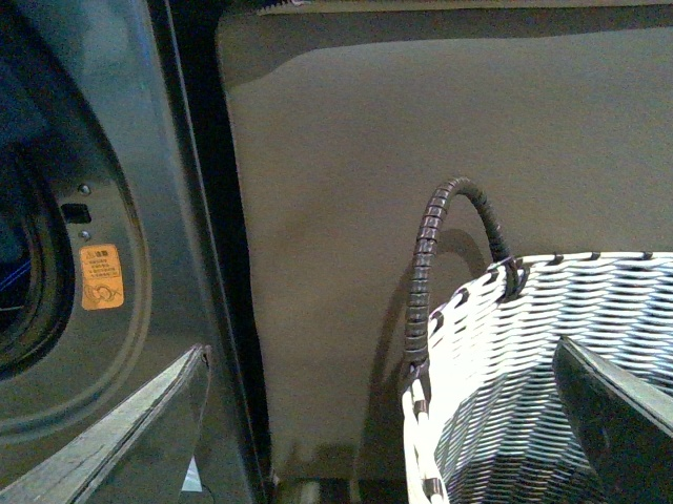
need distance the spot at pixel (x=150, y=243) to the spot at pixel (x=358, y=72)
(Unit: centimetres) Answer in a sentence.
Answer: In the real scene, the spot at pixel (x=150, y=243) and the spot at pixel (x=358, y=72) are separated by 19.1 centimetres, point to point.
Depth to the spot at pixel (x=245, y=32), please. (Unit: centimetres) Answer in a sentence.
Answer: The range from the camera to the spot at pixel (x=245, y=32) is 25.7 centimetres.
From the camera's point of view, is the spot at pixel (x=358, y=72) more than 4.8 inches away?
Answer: Yes.
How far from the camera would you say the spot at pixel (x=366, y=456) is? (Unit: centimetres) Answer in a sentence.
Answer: Looking through the camera, the spot at pixel (x=366, y=456) is about 44.6 centimetres away.
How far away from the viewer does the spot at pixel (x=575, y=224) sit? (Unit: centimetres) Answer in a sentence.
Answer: In camera coordinates, the spot at pixel (x=575, y=224) has a depth of 31.1 centimetres.
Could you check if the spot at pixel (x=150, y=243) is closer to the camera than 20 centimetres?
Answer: No.
